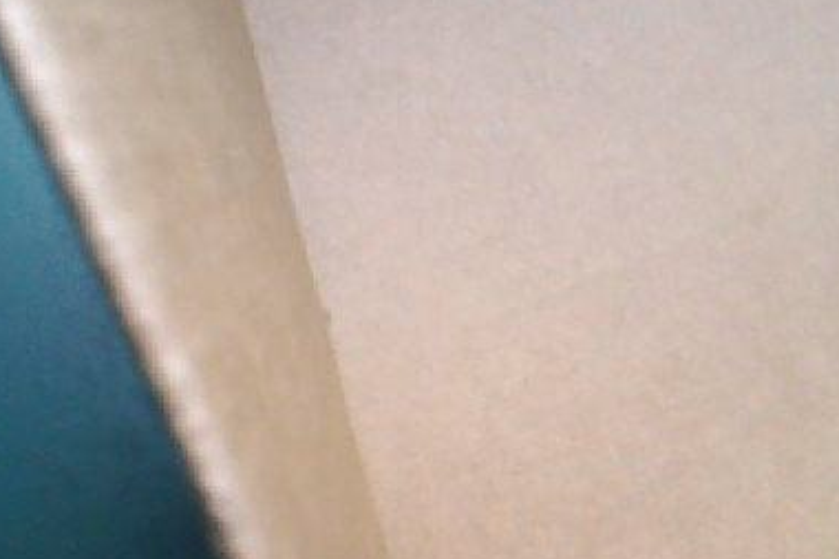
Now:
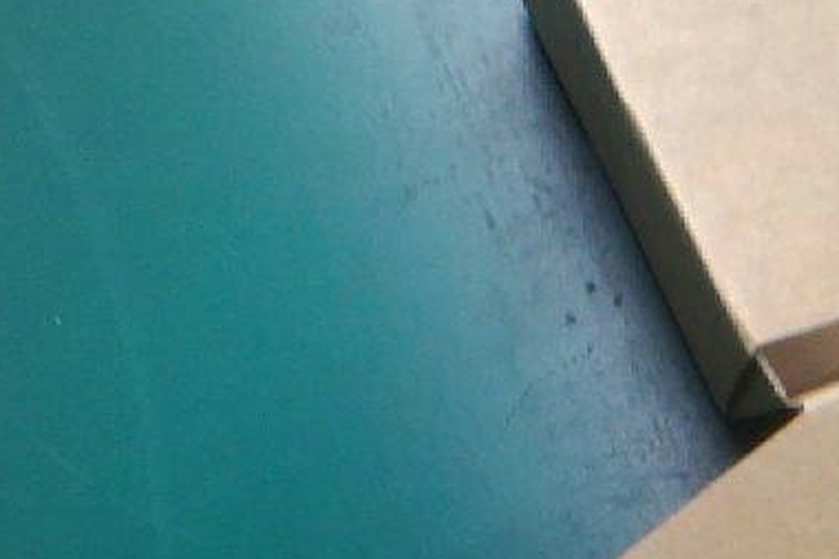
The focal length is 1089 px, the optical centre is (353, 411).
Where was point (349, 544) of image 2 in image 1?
out of view
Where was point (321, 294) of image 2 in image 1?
out of view
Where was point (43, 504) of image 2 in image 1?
out of view
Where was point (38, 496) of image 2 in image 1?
out of view
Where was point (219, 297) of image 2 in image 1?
out of view
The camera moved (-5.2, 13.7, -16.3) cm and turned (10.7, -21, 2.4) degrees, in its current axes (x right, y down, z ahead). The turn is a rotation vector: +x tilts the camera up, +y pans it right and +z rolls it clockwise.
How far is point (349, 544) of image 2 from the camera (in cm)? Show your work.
Same point in image 1: out of view, so can't triangulate
Depth ≈ 37.6 cm
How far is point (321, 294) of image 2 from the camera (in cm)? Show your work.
Same point in image 1: out of view, so can't triangulate
Depth ≈ 40.1 cm
